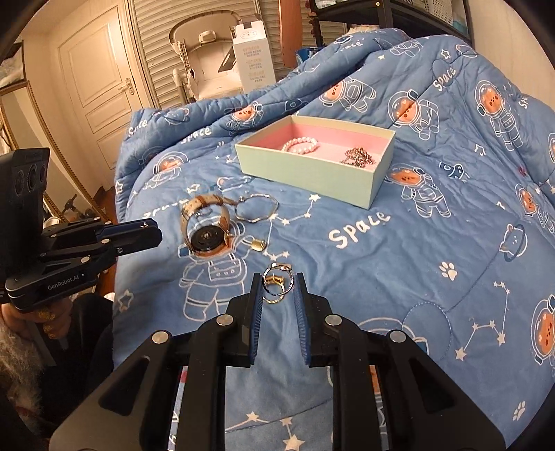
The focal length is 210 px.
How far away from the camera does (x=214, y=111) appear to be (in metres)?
0.41

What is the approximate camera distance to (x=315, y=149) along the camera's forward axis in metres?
0.35

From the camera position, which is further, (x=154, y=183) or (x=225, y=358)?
(x=154, y=183)

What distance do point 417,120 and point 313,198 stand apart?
260mm

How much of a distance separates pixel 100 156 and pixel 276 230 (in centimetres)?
251.3

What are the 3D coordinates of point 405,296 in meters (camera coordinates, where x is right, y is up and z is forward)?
(0.107, -0.060, 0.147)

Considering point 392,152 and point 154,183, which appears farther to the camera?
point 154,183

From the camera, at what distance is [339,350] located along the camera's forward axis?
0.06 metres

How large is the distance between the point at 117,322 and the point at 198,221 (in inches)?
6.10

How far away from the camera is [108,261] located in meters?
0.12

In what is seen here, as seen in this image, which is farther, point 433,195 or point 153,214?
point 153,214

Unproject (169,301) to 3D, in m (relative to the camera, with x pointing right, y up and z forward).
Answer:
(-0.099, -0.071, 0.168)

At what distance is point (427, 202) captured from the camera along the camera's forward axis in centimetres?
21.1

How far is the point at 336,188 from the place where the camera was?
231 mm

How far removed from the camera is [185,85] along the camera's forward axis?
1074mm

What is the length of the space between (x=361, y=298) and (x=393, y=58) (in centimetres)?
40.4

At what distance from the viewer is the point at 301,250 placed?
19.8 centimetres

